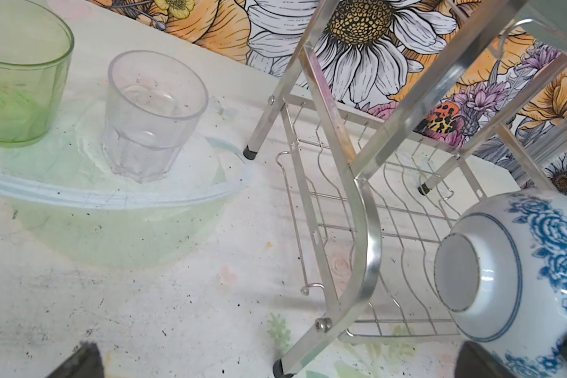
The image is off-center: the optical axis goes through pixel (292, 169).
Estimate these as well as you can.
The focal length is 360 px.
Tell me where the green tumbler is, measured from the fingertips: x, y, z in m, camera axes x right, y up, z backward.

(-0.227, 0.143, -0.202)

